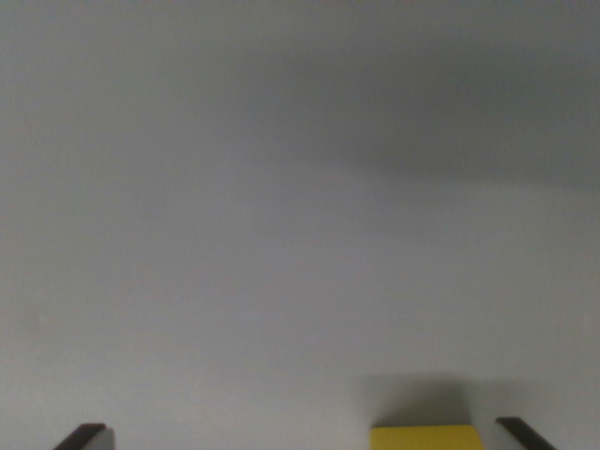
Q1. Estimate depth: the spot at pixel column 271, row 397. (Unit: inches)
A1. 9.8 in

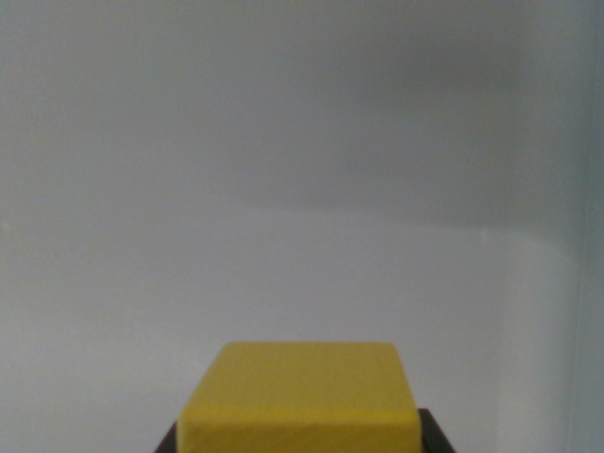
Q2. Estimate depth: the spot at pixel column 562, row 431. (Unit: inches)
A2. 10.4 in

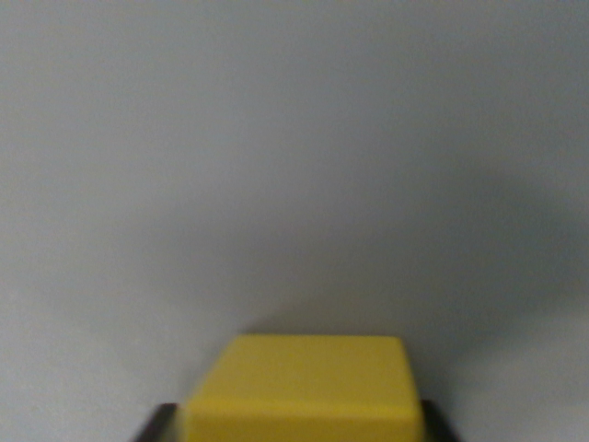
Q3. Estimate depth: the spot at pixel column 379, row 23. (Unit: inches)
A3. 5.1 in

